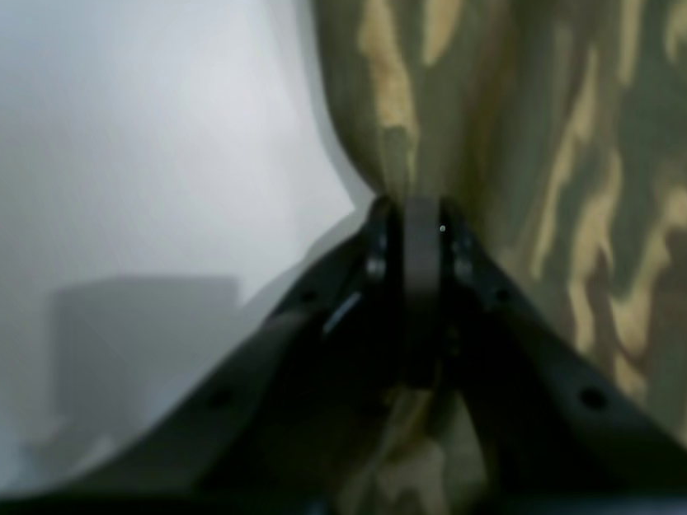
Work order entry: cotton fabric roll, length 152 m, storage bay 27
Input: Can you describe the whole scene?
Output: Camouflage fabric in green, tan and brown fills the right side of the view, and a plain pale surface is on the left. The black parts of a gripper reach in from the bottom and meet at the edge of the cloth. A soft shadow falls on the pale surface at the lower left.
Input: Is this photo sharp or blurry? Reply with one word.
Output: Blurry
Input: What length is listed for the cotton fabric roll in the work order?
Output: The listed length is 152 m.
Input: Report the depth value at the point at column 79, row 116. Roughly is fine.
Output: about 12cm
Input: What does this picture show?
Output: A dark gripper is up against a piece of camouflage-patterned fabric on a pale surface.
